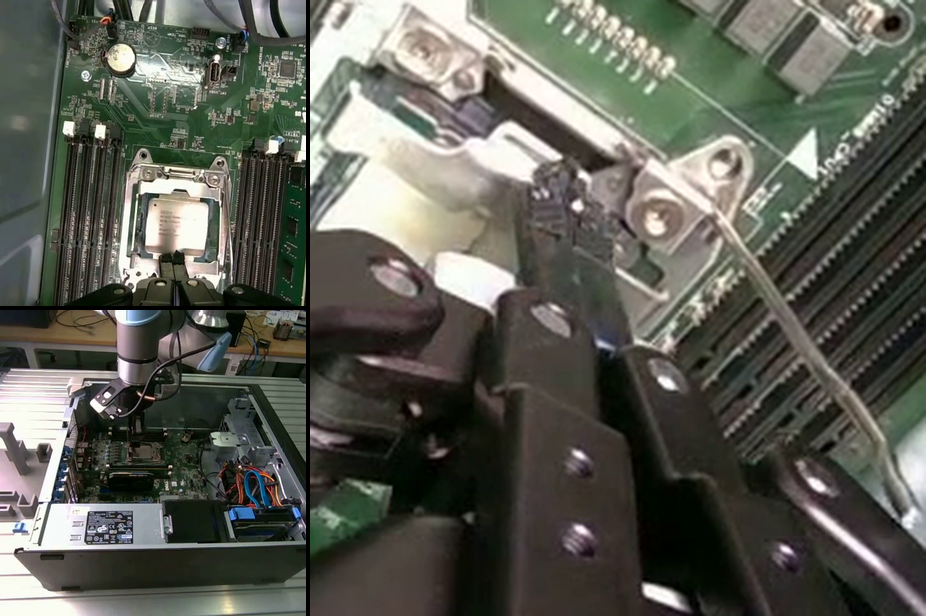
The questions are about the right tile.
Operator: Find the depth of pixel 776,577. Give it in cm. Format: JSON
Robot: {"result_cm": 9.5}
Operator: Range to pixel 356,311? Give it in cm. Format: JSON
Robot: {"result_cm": 10.5}
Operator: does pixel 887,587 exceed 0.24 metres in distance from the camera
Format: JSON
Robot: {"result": false}
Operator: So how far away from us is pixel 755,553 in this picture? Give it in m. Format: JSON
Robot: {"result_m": 0.097}
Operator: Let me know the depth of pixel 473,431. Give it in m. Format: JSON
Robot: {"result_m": 0.105}
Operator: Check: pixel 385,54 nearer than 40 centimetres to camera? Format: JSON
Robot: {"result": true}
